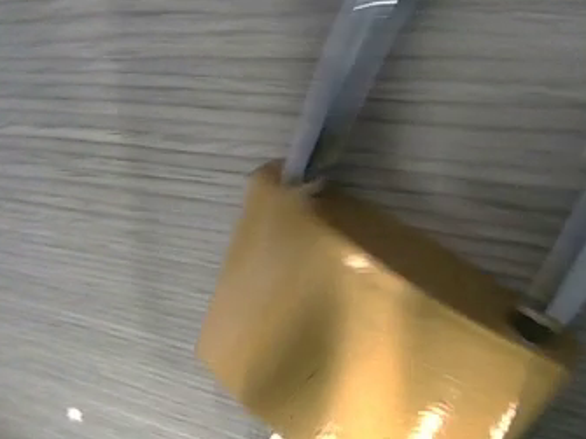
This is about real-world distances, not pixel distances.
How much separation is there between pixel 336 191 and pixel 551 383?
2.12 inches

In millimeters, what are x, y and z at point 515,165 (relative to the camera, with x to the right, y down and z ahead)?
(39, -9, 121)

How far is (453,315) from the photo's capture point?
0.108 m

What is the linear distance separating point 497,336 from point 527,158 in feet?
0.106

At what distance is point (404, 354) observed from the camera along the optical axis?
0.363 feet

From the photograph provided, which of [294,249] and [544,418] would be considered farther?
[544,418]

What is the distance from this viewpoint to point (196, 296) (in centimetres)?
19.1

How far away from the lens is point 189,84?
0.152 metres

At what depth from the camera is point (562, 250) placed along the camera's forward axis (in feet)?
0.396

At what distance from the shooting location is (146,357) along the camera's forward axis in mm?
217

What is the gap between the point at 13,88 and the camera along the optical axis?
0.186 metres

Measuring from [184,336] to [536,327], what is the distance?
0.114 m

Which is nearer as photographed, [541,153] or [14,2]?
[541,153]

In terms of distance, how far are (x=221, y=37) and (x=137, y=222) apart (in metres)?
0.067

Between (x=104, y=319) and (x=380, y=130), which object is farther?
(x=104, y=319)

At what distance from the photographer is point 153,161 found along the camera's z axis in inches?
6.77

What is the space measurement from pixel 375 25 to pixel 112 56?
68mm

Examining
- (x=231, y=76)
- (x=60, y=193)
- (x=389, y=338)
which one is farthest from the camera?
(x=60, y=193)

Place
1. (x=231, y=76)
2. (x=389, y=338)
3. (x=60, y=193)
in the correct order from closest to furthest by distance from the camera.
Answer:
1. (x=389, y=338)
2. (x=231, y=76)
3. (x=60, y=193)

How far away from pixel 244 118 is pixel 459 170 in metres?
0.048

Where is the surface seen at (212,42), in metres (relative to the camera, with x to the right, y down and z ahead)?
(-0.016, -0.036, 0.143)

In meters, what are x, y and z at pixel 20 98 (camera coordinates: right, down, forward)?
(-0.073, -0.032, 0.187)

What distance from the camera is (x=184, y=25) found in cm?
14.5
